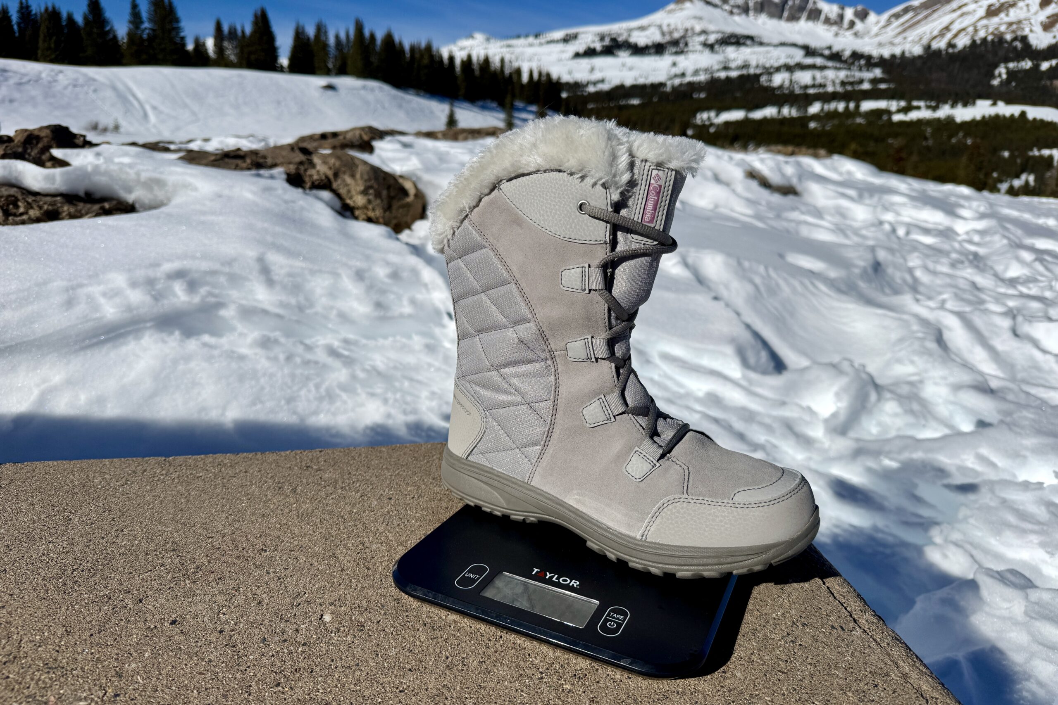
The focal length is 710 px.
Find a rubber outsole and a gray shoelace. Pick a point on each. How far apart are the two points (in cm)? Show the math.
Rubber outsole: at (603, 536), depth ≈ 47.4 cm
Gray shoelace: at (630, 315), depth ≈ 49.8 cm
Offset in the image plane ≈ 15.0 cm
Depth offset = 49.8 − 47.4 = 2.4 cm
Distance = √(offset in the image plane² + depth offset²) = √(15.0² + 2.4²) = 15.2 cm
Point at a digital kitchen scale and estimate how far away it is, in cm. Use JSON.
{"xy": [565, 592], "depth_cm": 45.3}
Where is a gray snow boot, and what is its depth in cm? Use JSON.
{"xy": [573, 358], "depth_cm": 49.0}
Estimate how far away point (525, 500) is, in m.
0.51
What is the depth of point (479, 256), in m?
0.51
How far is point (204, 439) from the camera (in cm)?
73.4
